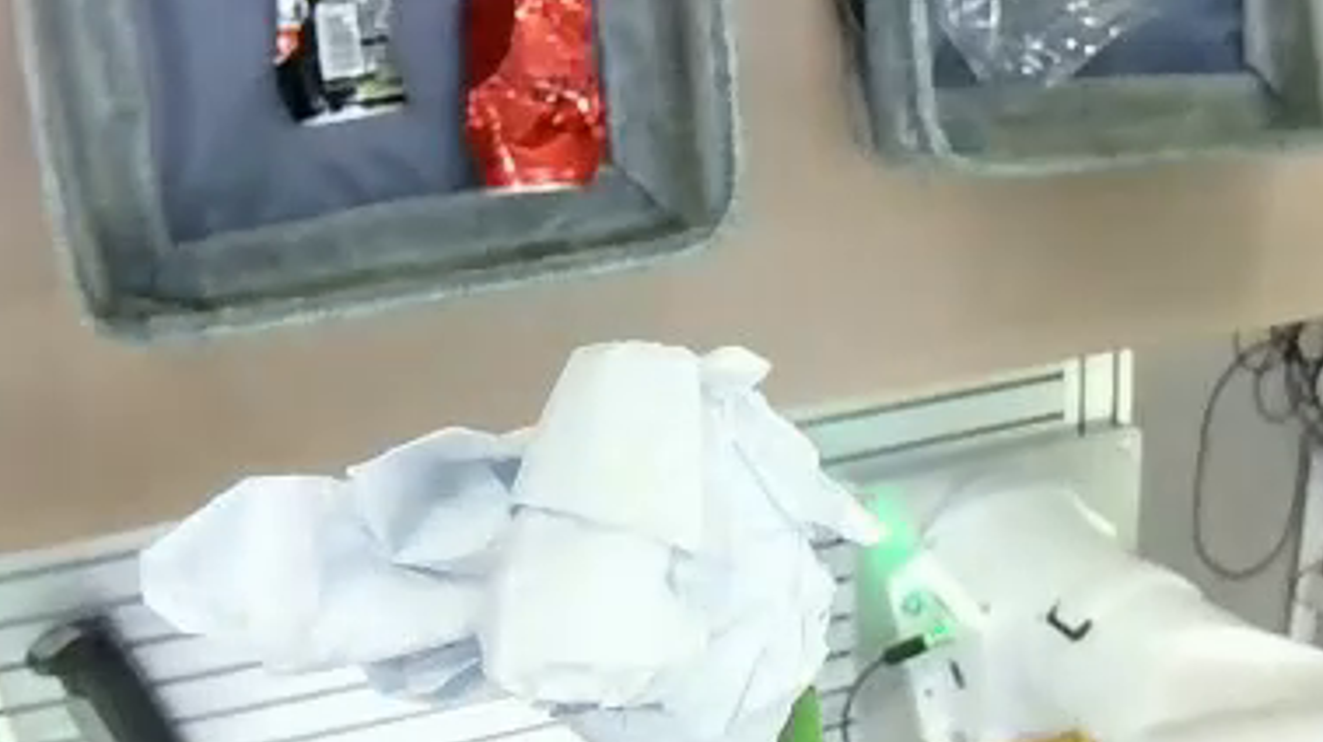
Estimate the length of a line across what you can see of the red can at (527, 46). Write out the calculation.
Real span ≈ 5.6 cm
Edges: (467, 49), (596, 44)
Apparent span = √((596 - 467)² + (49 - 44)²) = 129 px
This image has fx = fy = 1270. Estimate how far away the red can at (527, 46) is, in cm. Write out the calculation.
Distance from the camera = focal length × real span / apparent span = 1270 × 5.6 / 129 = 55.1 cm
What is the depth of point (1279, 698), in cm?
60.2
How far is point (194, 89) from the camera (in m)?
0.522
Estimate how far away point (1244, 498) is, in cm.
198.9
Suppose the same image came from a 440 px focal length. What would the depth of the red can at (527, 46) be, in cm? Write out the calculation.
Distance from the camera = focal length × real span / apparent span = 440 × 5.6 / 129 = 19.1 cm
